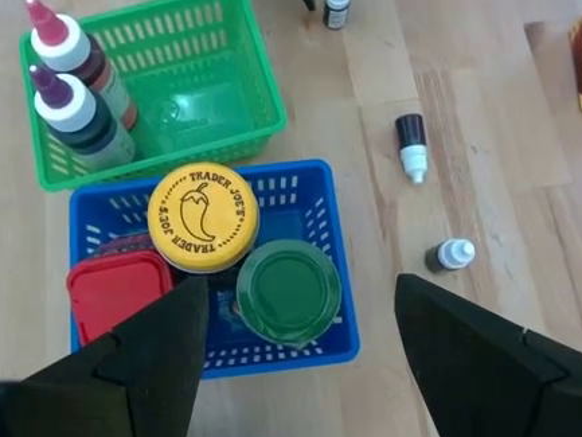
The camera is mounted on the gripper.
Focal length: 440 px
Given the spot at pixel (167, 346) and the green-lidded jar at pixel (288, 291), return the one farther from the camera.
Answer:
the green-lidded jar at pixel (288, 291)
What's the z-distance of the yellow-lidded jar at pixel (206, 217) from the camera?
Answer:
189 mm
Give me the depth of the spot at pixel (551, 299).
Answer:
298 mm
What depth would a depth sensor at the camera report for the spot at pixel (535, 30)?
Answer:
349 mm
What's the z-distance of the spot at pixel (569, 190) from the camera?
Answer:
317 mm
